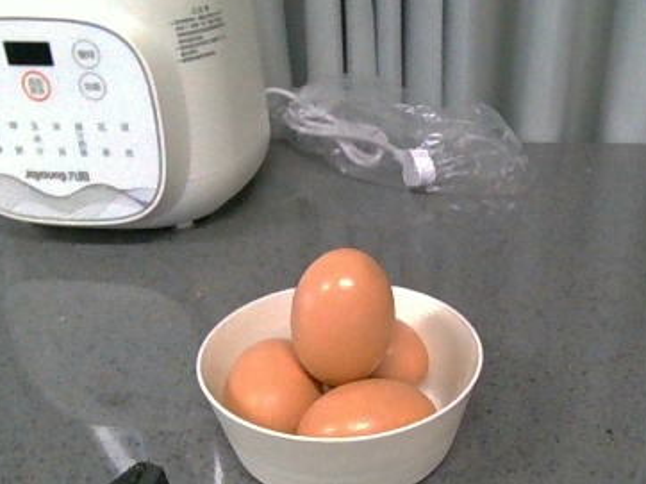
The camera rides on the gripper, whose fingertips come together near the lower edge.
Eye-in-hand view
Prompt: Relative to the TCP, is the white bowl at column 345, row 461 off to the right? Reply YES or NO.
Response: NO.

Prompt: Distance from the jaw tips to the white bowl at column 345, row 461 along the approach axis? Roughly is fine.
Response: 0.12 m.

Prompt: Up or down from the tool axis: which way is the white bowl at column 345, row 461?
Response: Down.

